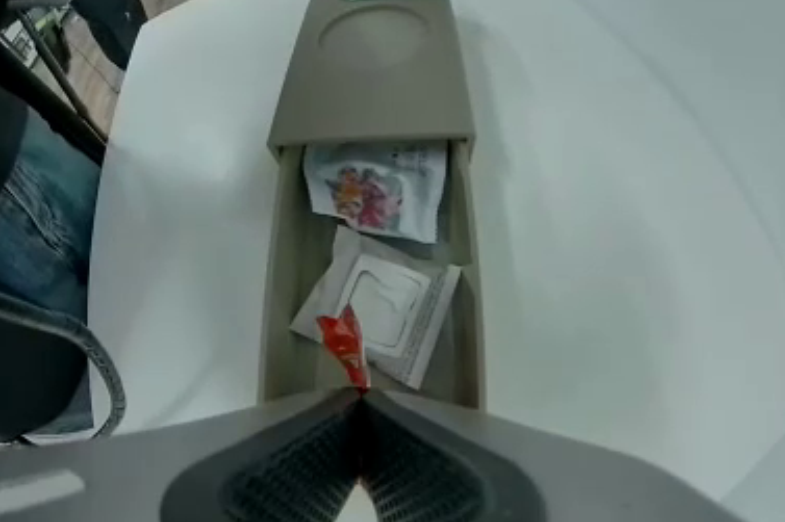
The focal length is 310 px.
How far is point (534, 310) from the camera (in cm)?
18.4
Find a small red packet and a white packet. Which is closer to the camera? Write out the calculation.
Small red packet: pixel (344, 342), depth ≈ 12.0 cm
White packet: pixel (386, 190), depth ≈ 19.4 cm
Comparison: 12.0 < 19.4
Closer to the camera: small red packet
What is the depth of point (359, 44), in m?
0.20
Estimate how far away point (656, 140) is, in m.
0.21
